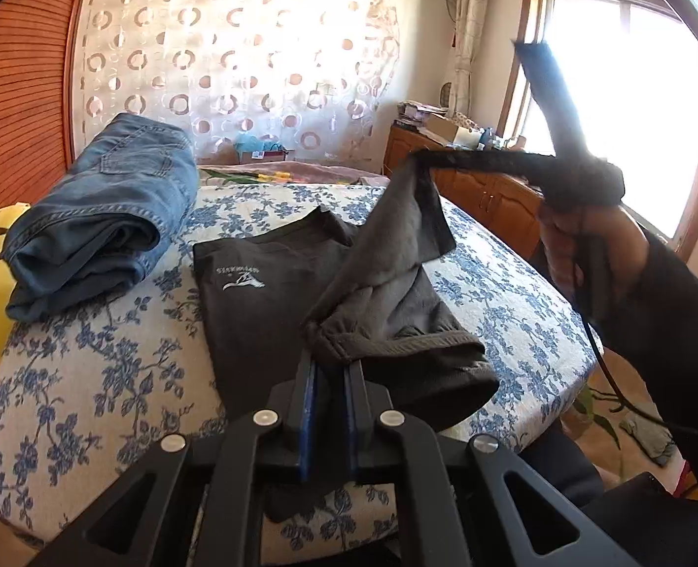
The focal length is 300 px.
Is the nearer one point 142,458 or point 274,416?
point 142,458

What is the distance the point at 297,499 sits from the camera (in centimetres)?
12.7

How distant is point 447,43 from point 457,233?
7.992ft

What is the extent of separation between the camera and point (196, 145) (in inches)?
67.47

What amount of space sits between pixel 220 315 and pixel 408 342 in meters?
0.150

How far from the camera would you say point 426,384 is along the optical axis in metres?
0.139

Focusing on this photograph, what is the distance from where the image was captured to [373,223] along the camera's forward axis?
192 millimetres

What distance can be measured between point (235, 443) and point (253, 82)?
2.155 meters

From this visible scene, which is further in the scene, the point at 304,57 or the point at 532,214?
the point at 304,57

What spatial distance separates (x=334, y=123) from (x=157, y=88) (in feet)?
4.215

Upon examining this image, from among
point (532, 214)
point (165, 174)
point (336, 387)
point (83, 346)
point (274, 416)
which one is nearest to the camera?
point (274, 416)

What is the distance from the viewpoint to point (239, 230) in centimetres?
34.5

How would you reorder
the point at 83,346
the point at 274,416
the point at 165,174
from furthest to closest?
the point at 165,174 → the point at 83,346 → the point at 274,416

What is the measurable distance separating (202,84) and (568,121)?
207.6 centimetres

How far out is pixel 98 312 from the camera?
7.69 inches

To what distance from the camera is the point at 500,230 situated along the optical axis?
1449mm

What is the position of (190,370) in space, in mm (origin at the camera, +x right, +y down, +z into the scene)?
(-110, 62, 185)

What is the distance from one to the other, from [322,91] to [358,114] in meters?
0.333

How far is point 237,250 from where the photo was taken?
0.277 metres

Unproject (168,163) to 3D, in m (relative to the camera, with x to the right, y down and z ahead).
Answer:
(-0.190, -0.128, 0.263)

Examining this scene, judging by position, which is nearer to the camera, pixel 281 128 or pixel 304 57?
pixel 304 57

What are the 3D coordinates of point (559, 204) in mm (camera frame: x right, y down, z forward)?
(167, -61, 191)

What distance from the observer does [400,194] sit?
224 mm
